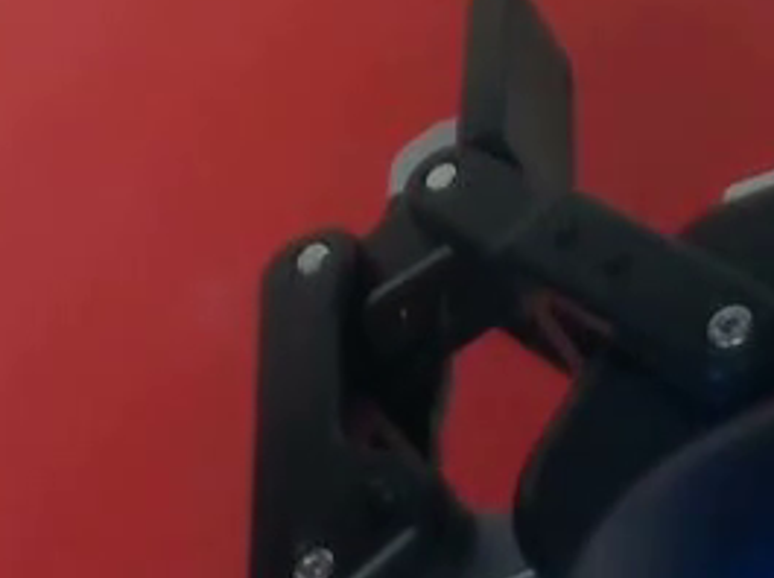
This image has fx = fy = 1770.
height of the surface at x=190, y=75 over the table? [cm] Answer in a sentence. It's 0.0 cm up.
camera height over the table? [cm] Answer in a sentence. It's 36.4 cm up.
